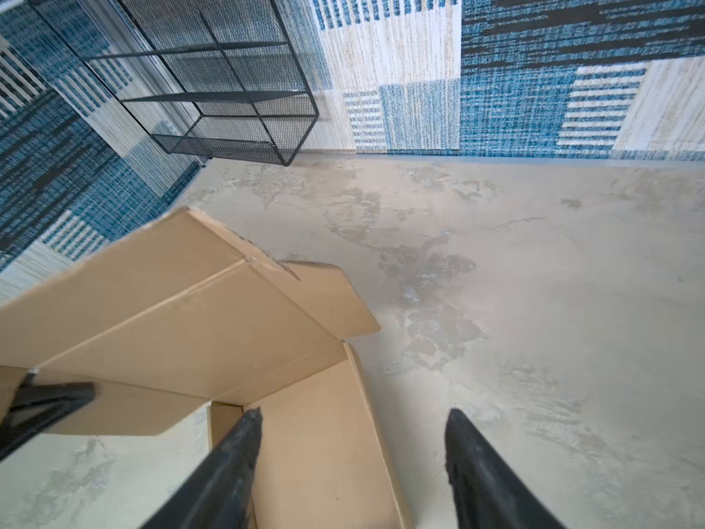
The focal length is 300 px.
### From where the camera is, is pixel (245,253) the more distant one compared to pixel (96,227)? Write 1 for yes and 0 for no.
0

### Work out how far pixel (310,424) is from the camera's viewpoint. In inches, please. Answer in a sentence.
The camera sees pixel (310,424) at a depth of 12.2 inches.

### In this image, is pixel (328,69) over 10 inches away from the camera? Write 1 for yes and 0 for no.
1

### Can you tell how far pixel (617,222) is from the camera (inches)? Answer in a sentence.
Along the camera's viewing axis, pixel (617,222) is 14.1 inches out.

